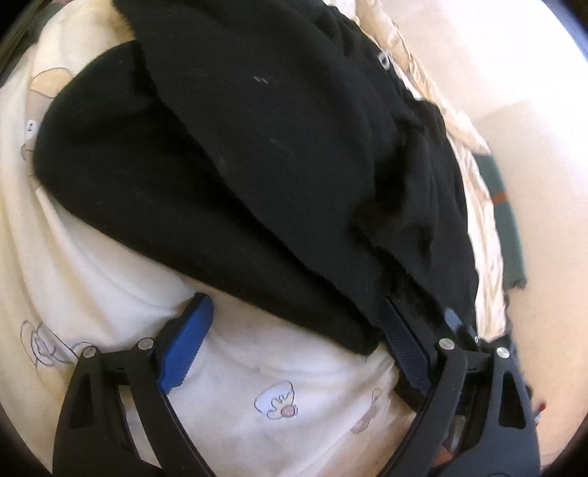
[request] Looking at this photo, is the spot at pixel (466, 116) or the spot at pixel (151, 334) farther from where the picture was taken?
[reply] The spot at pixel (466, 116) is deeper.
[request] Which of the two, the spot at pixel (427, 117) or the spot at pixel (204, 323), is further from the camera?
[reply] The spot at pixel (427, 117), it's more distant.
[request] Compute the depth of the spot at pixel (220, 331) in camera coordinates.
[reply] It's 0.099 metres away.
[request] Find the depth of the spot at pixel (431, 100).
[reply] The spot at pixel (431, 100) sits about 0.643 metres away.
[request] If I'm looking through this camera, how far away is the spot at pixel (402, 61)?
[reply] The camera is 0.585 metres from the spot at pixel (402, 61).
